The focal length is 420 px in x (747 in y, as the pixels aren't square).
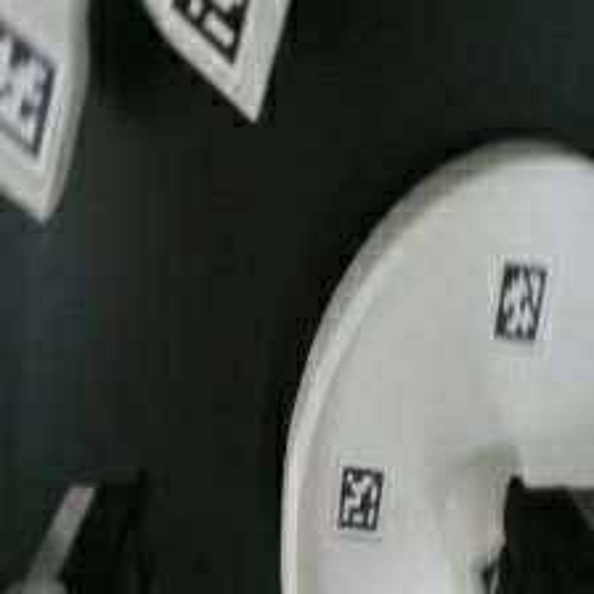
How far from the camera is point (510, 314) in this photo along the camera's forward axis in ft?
0.622

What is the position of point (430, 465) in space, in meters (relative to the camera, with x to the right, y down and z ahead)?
(0.063, 0.048, 0.205)

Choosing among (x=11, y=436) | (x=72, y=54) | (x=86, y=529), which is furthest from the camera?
(x=11, y=436)

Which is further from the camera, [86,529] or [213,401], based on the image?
[213,401]

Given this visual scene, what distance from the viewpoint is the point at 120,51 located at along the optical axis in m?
0.163

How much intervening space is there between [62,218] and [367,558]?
0.551 ft

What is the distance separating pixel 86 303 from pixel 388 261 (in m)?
0.130

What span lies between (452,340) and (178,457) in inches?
5.21

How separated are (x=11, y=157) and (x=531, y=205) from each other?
0.194m

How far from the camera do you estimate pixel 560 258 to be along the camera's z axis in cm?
18.5

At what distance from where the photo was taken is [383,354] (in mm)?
191

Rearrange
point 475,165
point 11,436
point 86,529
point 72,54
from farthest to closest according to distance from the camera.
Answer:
point 11,436
point 475,165
point 72,54
point 86,529

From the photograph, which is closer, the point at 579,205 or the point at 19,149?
the point at 19,149

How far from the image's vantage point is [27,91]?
0.126 metres

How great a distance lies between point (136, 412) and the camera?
197 millimetres

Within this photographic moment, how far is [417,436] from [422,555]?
1.60 inches

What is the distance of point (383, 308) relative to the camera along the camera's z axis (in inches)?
7.29

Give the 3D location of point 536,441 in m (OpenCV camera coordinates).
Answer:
(0.115, 0.041, 0.204)

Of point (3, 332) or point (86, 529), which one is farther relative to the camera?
point (3, 332)

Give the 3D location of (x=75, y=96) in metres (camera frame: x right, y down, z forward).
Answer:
(-0.070, -0.034, 0.131)

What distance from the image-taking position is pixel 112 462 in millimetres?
202

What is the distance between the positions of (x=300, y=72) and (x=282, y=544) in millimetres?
119

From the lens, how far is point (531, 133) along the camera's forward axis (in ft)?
0.580
